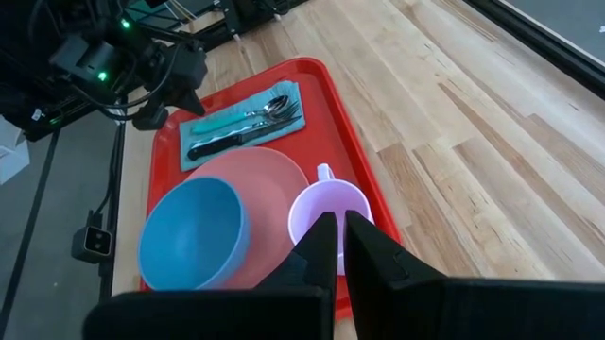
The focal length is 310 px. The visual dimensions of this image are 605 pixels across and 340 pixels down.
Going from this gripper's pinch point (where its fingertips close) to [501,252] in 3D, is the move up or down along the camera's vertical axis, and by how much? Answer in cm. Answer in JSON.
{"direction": "down", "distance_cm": 6.9}

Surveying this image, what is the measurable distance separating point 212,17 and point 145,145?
0.406 m

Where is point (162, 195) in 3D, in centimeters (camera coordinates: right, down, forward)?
(-25.1, 3.9, 52.0)

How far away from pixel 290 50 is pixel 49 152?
2.507 m

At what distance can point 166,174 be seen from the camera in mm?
545

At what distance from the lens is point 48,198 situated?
1981mm

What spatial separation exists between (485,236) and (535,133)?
0.510ft

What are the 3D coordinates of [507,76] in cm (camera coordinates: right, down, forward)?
(28.6, -13.9, 44.0)

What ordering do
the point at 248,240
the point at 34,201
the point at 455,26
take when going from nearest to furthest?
the point at 248,240
the point at 455,26
the point at 34,201

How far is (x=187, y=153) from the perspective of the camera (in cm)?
54.7

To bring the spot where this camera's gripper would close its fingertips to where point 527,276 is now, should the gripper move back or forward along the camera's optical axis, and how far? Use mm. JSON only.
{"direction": "forward", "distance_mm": 201}

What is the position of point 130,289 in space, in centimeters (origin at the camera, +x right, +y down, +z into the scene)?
(-26.2, 17.3, 44.7)

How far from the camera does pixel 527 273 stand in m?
0.312

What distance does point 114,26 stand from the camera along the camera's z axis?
393 mm

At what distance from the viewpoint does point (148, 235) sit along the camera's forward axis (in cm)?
39.9

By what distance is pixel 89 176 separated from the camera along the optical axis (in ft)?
6.452

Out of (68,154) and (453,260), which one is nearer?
(453,260)

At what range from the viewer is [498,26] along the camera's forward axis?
0.493 m

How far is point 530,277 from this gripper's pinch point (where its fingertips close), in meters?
0.307

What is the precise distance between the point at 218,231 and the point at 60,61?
0.282 m

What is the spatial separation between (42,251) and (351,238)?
2.312 metres

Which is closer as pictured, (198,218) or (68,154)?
(198,218)

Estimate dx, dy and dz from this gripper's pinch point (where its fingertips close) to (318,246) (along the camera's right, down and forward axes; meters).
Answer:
(-0.008, 0.000, -0.034)

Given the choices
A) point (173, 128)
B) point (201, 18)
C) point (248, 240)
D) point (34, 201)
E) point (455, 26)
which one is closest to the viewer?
point (248, 240)

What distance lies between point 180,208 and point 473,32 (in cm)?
53.6

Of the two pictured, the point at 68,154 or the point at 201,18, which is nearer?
the point at 201,18

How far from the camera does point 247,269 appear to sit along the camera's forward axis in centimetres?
40.3
